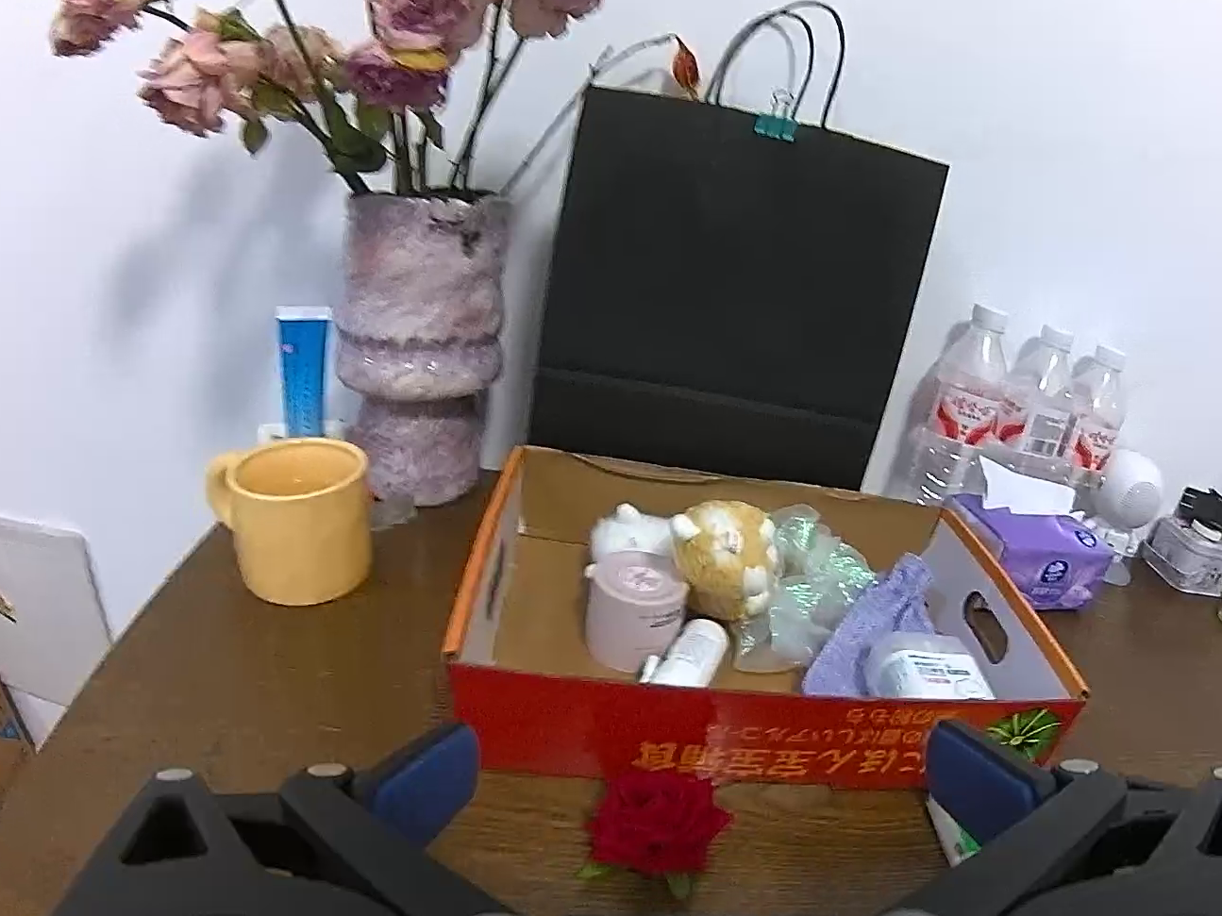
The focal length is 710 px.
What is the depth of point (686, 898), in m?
0.281
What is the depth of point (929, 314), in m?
0.590
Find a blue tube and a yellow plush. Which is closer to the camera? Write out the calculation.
Blue tube: pixel (304, 326), depth ≈ 45.8 cm
Yellow plush: pixel (723, 539), depth ≈ 37.8 cm
Depths: 37.8 < 45.8
Closer: yellow plush
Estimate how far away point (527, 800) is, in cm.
31.2
